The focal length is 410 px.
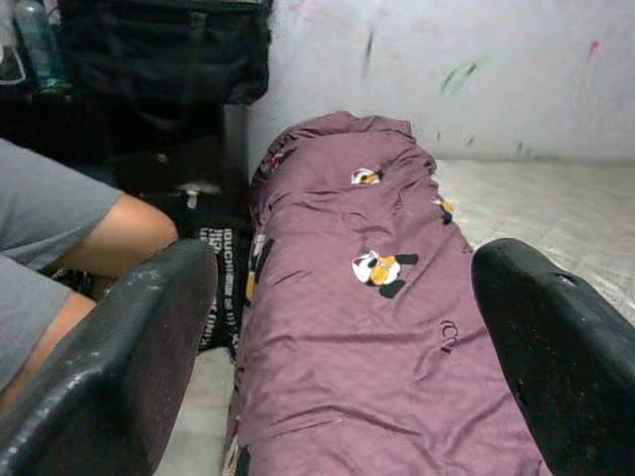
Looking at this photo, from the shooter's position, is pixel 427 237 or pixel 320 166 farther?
pixel 320 166

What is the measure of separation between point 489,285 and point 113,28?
3.304 ft

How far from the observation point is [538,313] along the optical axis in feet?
0.24

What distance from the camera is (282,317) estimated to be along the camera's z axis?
25.86 inches

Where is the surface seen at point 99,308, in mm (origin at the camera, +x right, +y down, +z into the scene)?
(-36, 12, 66)

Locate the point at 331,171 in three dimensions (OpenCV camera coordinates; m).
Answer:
(0.031, -0.183, 1.117)

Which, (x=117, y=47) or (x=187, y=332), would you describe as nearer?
(x=187, y=332)

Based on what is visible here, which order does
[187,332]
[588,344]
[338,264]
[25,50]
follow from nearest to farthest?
[588,344]
[187,332]
[338,264]
[25,50]

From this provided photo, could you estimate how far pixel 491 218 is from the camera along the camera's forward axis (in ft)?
3.36

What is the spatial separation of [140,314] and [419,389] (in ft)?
1.71

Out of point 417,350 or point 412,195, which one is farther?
point 412,195

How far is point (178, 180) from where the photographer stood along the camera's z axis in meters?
1.06

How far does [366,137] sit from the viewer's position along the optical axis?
49.85 inches

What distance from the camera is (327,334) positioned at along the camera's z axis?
0.61 metres

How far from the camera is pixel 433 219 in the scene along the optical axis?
0.93 m

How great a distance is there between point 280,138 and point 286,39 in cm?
29.9

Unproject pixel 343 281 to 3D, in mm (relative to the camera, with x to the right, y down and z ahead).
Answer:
(42, 80, 739)

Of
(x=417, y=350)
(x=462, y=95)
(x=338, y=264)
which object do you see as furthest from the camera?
(x=462, y=95)

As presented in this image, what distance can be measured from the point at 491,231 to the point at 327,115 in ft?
2.13

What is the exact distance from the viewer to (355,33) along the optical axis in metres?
1.24

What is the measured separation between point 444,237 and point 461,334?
0.30 meters

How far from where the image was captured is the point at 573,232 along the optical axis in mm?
975

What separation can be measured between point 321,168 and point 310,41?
1.412 ft
